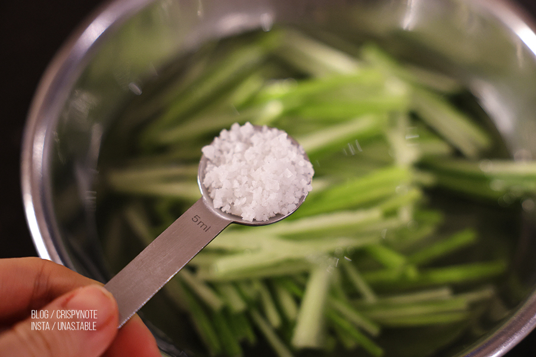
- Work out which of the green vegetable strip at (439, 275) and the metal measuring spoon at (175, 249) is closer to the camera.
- the metal measuring spoon
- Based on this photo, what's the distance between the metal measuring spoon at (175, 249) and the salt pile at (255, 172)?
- about 0.028 meters
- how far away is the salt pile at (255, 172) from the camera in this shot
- about 0.123 meters
